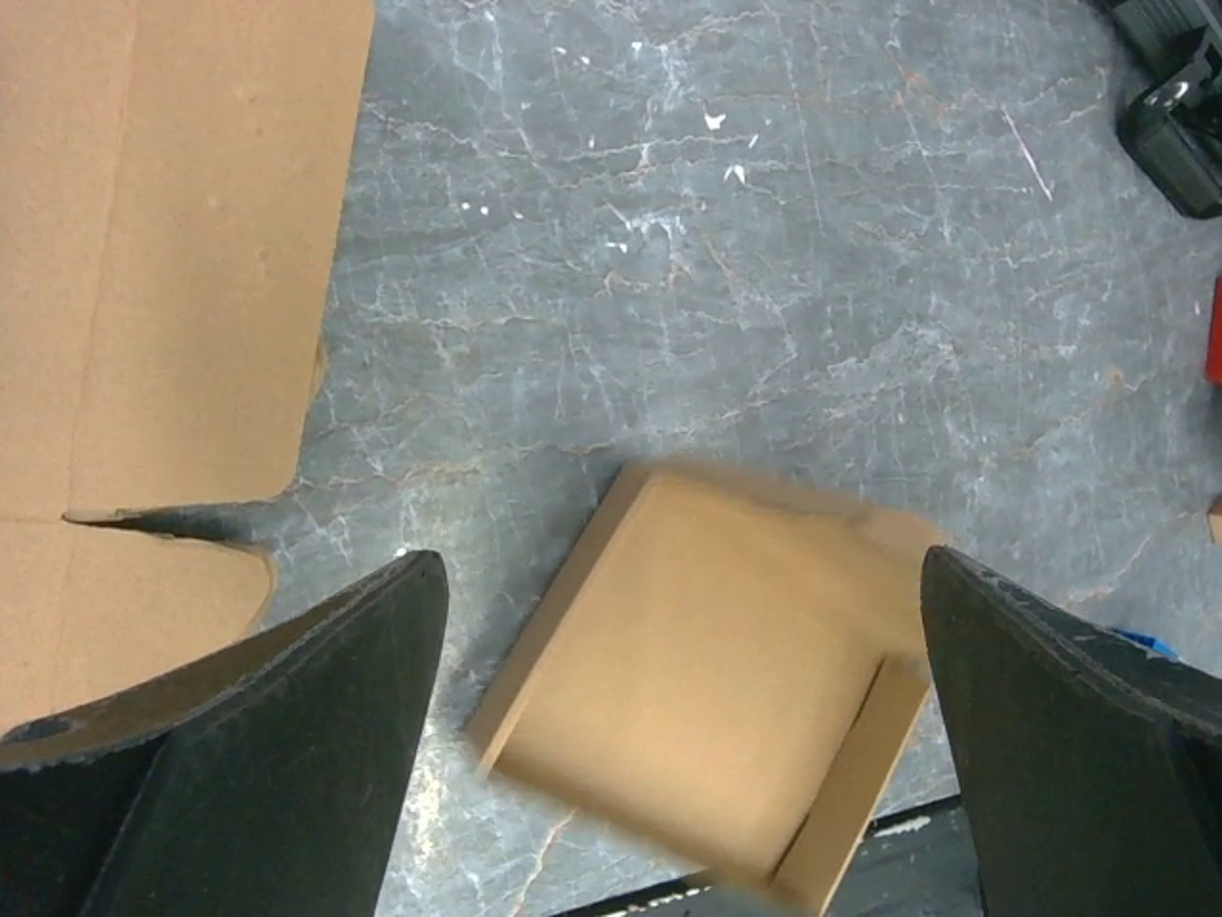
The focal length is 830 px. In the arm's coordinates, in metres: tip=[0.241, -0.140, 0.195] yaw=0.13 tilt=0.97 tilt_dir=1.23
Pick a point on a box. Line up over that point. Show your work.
Box: at (703, 702)
Spot straight below the gripper: (402, 488)
Error right in the picture: about 0.136 m
Error up in the picture: about -0.109 m
Picture right, in the arm's axes = (cos(yaw), sin(yaw)) = (cos(0.13), sin(0.13)) = (0.992, 0.130)
Picture up, in the arm's axes = (-sin(yaw), cos(yaw)) = (-0.130, 0.992)
Move = error right * picture right + error up * picture up = 0.136 * (0.992, 0.130) + (-0.109) * (-0.130, 0.992) = (0.149, -0.090) m
Target = tip + move = (0.241, -0.140) + (0.149, -0.090) = (0.390, -0.230) m
Distance to move = sqrt(0.149^2 + (-0.090)^2) = 0.174 m
Lined up already (within 0.02 m)? 0.174 >= 0.02, so no
